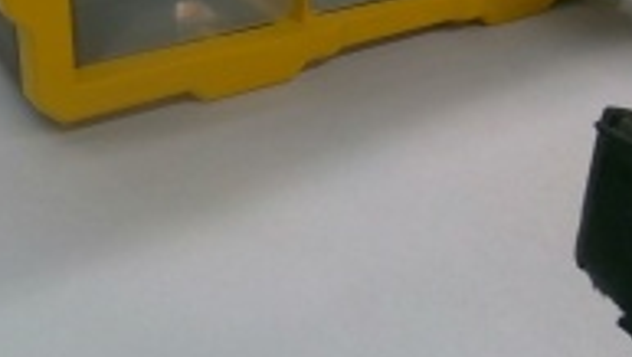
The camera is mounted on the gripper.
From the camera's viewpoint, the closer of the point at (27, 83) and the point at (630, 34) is the point at (27, 83).
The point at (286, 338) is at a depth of 21 centimetres.
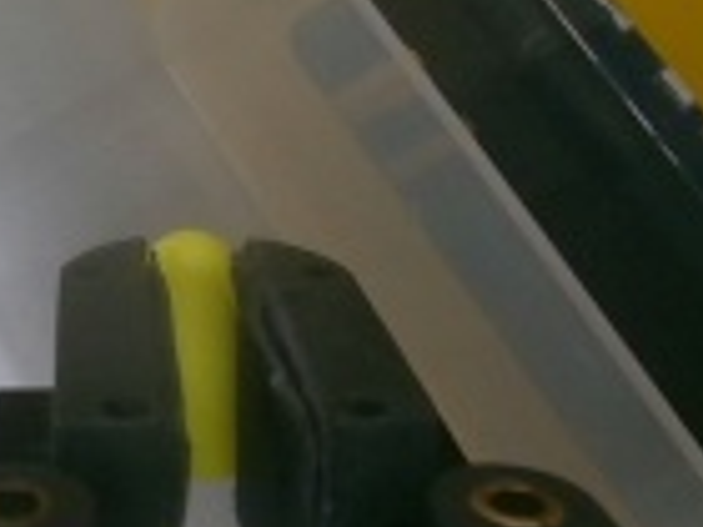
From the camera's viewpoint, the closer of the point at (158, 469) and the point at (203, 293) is the point at (158, 469).
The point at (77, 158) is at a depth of 21 centimetres.
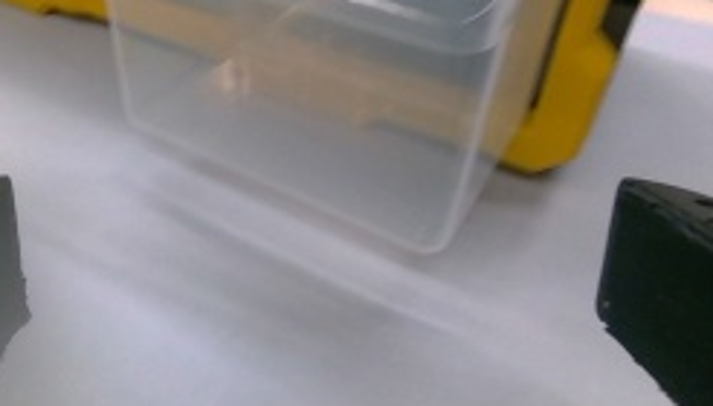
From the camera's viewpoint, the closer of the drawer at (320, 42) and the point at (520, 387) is the drawer at (320, 42).
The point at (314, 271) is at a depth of 20 centimetres.
